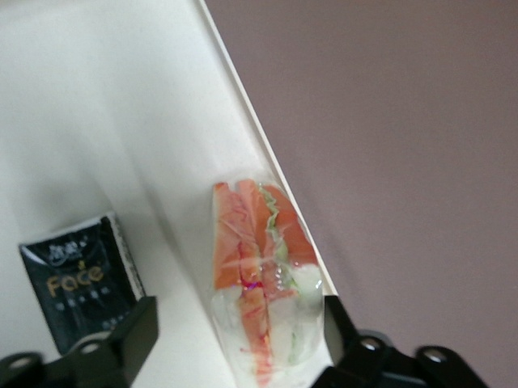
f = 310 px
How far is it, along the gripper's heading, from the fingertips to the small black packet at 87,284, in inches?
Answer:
1.3 inches
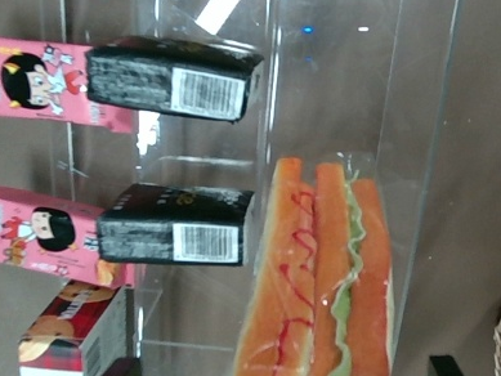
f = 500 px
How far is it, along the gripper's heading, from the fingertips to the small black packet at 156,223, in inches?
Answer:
3.6 inches
